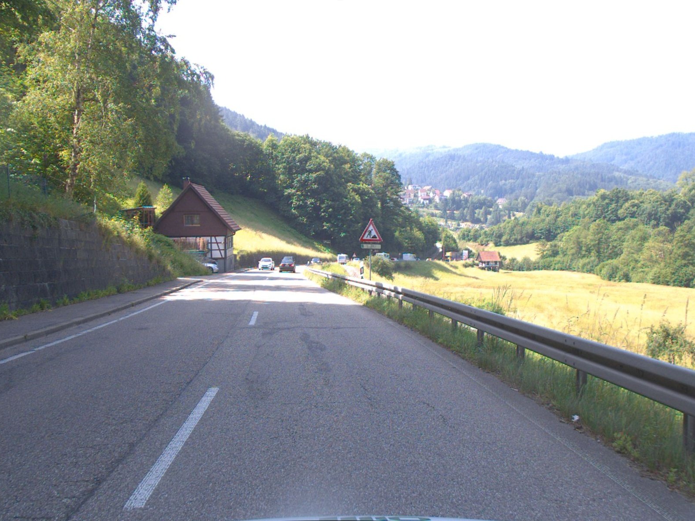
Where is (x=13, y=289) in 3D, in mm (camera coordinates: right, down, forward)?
(-7724, 637, 16117)

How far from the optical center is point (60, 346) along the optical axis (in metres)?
11.8

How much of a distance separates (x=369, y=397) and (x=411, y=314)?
889cm

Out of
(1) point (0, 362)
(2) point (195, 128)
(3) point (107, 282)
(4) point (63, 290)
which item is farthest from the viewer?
(2) point (195, 128)

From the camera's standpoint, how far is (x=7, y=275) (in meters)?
15.8

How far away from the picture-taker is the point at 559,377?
26.5ft

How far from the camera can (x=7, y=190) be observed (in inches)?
693

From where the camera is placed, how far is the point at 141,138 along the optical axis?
33242 mm

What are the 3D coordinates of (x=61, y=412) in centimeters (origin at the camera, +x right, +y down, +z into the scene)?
(-276, 140, 674)

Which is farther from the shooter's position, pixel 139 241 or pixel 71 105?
pixel 71 105

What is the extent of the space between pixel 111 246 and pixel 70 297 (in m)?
6.71

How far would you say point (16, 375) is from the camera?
8.84 m

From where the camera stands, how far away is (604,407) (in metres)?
6.52

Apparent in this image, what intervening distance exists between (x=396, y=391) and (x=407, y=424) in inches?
68.1

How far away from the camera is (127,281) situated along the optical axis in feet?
88.6

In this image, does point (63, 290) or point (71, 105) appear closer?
point (63, 290)

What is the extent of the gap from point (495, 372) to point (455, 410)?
2.53 m

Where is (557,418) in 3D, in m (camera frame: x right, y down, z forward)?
(2.02, 1.45, 6.77)

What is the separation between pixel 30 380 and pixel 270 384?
2.92 m

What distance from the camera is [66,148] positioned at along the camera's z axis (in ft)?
122

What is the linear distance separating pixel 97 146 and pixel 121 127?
362cm

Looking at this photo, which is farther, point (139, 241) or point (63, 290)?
point (139, 241)

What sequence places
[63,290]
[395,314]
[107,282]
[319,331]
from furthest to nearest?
[107,282]
[63,290]
[395,314]
[319,331]
